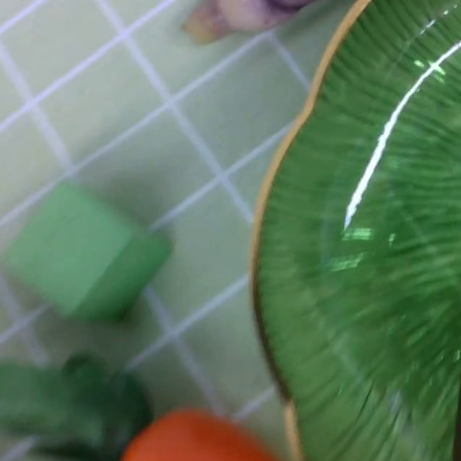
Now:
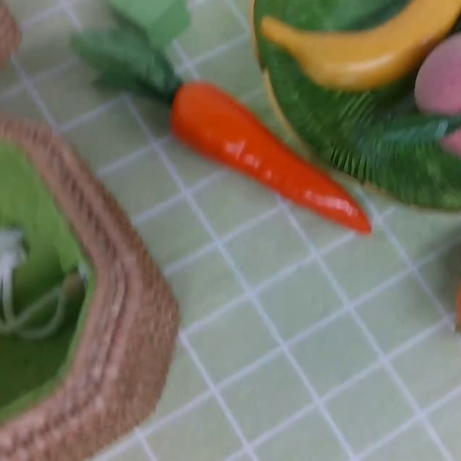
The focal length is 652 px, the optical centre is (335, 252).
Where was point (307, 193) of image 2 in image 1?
out of view
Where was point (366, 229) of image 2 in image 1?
out of view
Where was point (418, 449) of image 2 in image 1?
out of view
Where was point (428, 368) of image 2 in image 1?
out of view
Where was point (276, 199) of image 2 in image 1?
out of view
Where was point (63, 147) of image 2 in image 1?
out of view
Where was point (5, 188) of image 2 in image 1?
out of view
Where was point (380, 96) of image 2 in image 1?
out of view
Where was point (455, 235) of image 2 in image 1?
out of view
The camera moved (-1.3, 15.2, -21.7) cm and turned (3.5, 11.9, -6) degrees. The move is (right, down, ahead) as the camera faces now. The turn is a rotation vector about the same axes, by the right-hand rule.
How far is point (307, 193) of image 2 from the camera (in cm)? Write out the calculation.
Same point in image 1: out of view, so can't triangulate
Depth ≈ 39.6 cm
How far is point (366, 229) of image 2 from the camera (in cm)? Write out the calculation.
Same point in image 1: out of view, so can't triangulate
Depth ≈ 41.4 cm
